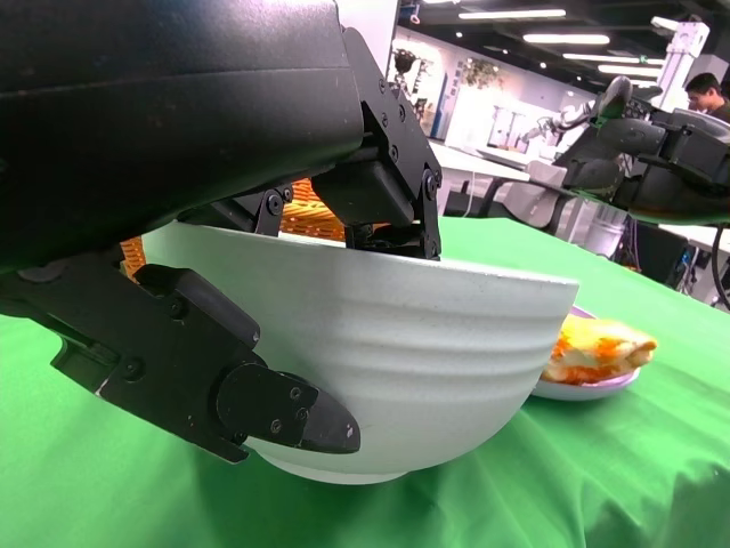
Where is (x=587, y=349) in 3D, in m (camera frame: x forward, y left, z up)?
(0.283, -0.137, -0.048)

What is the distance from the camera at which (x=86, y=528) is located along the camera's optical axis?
181mm

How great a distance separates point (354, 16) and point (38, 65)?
5.218 ft

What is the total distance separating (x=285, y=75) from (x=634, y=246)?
294.9 cm

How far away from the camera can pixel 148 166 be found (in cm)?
5.1

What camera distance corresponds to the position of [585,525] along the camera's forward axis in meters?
0.23

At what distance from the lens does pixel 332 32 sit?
2.83 inches

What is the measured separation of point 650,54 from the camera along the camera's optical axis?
16.660 feet

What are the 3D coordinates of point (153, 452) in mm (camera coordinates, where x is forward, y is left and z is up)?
(221, 110, -89)

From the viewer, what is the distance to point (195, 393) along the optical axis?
2.86 inches

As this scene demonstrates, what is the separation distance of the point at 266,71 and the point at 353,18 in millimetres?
1569

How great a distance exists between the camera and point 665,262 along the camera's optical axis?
102.47 inches

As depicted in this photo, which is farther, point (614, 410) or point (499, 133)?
point (499, 133)

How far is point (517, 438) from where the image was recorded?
28.7cm

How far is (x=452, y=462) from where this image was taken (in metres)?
0.26

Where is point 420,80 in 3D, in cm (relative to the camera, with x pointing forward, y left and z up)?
(544.1, -57.8, 236.8)

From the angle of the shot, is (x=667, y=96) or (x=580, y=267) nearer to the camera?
(x=580, y=267)

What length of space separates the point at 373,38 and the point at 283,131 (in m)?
1.48

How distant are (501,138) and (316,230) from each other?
18.461 feet

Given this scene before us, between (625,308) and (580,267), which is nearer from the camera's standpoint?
(625,308)

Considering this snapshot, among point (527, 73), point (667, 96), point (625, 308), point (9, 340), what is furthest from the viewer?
point (527, 73)

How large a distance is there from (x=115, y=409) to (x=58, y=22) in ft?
0.81

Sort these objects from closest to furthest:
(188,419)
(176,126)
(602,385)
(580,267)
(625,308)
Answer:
1. (176,126)
2. (188,419)
3. (602,385)
4. (625,308)
5. (580,267)
